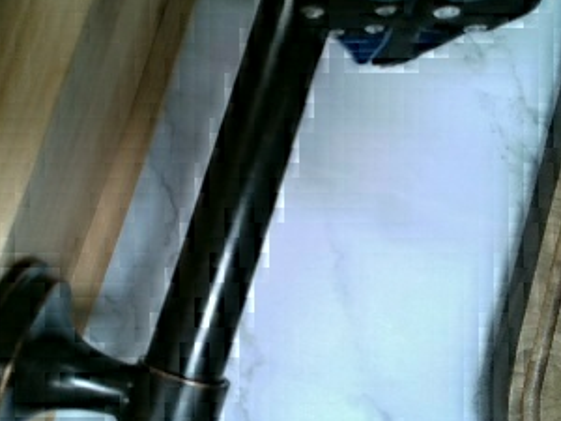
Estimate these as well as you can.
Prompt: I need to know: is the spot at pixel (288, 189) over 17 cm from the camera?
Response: yep

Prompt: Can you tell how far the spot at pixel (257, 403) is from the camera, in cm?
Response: Maybe 23.6 cm.

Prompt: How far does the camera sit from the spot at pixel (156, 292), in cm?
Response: It's about 23.5 cm away.

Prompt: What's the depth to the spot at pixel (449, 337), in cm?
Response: Approximately 24.7 cm.

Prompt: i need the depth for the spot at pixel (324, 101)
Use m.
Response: 0.249 m.

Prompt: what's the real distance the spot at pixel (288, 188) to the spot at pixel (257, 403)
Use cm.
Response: I get 8.9 cm.

